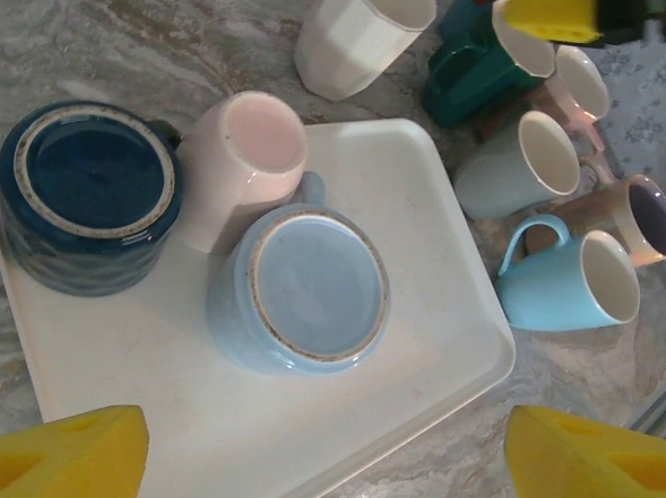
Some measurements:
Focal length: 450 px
**If the dark blue mug at pixel (88, 184) were turned to face the pink mug at pixel (251, 151), would it be facing to the right or left in the photo?
(A) left
(B) right**
(B) right

**Suppose a hand passes sideways just in front of the lens, blocking the pink mug at pixel (251, 151) later than the dark blue mug at pixel (88, 184). From which side, left or right, did it enter?
(A) left
(B) right**
(A) left

